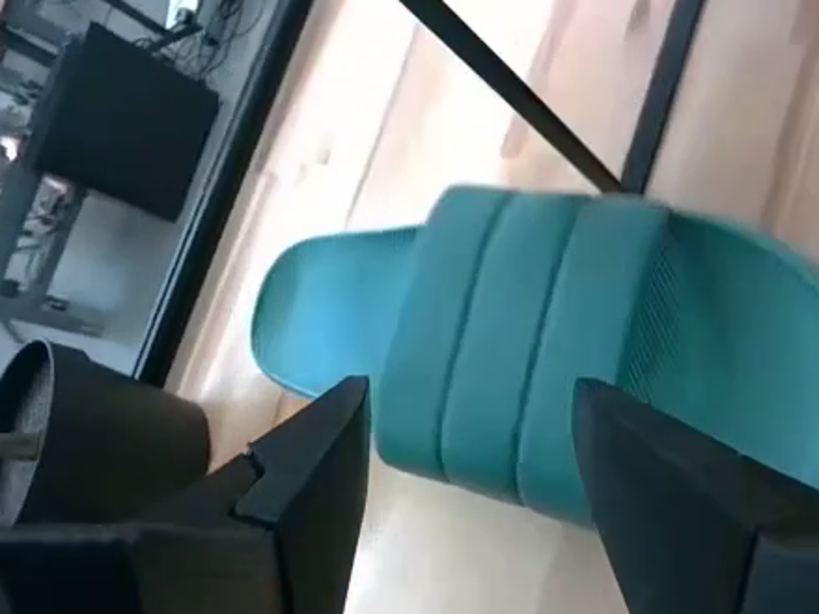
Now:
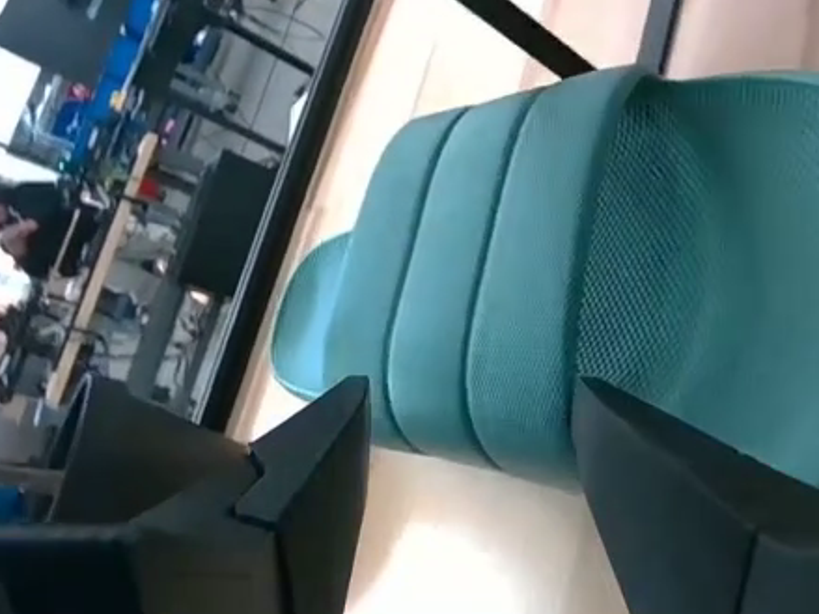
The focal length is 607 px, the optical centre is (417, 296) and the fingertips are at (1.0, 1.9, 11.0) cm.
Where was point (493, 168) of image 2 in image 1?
[545, 268]
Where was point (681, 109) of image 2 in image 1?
[683, 236]
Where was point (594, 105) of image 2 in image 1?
[638, 241]
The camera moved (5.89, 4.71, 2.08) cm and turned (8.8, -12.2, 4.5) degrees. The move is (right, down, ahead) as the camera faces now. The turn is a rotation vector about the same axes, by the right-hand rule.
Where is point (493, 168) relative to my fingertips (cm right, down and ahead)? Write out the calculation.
Match in image 1: (545, 268)
Lens distortion: small
With the camera's turn undone = (545, 268) rotated by (-8.8, 12.2, -4.5) degrees = (690, 347)
Parallax in x = 690 - 493 = 197 px
Pixels from centre = 690 - 417 = 273 px
Depth = (focal length * move right - pixels from centre * move ahead) / parallax = (607 * 5.89 - 273 * 2.08) / 197 = (3575.23 - 567.84) / 197 = 3007.39 / 197 = 15.3 cm
Right of the camera = (x - centre x) * depth / focal length = (493 - 417) * 15.3 / 607 = 1.9 cm
Down from the camera = (y - centre y) * depth / focal length = (168 - 296) * 15.3 / 607 = -3.2 cm
From the fingertips = (right, down, depth) - fingertips = (1.9, -3.2, 15.3) - (1.0, 1.9, 11.0) = (0.9, -5.1, 4.3) cm
Between the fingers? no
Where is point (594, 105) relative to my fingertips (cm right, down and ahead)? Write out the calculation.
Match in image 1: (638, 241)
Lens distortion: small
With the camera's turn undone = (638, 241) rotated by (-8.8, 12.2, -4.5) degrees = (796, 309)
Parallax in y = 309 - 105 = 204 px
Pixels from centre = 309 - 296 = 13 px
Depth = (focal length * move down - pixels from centre * move ahead) / parallax = (607 * 4.71 - 13 * 2.08) / 204 = (2858.97 - 27.04) / 204 = 2831.93 / 204 = 13.9 cm
Right of the camera = (x - centre x) * depth / focal length = (594 - 417) * 13.9 / 607 = 4.1 cm
Down from the camera = (y - centre y) * depth / focal length = (105 - 296) * 13.9 / 607 = -4.4 cm
From the fingertips = (right, down, depth) - fingertips = (4.1, -4.4, 13.9) - (1.0, 1.9, 11.0) = (3.1, -6.3, 2.9) cm
Between the fingers? no
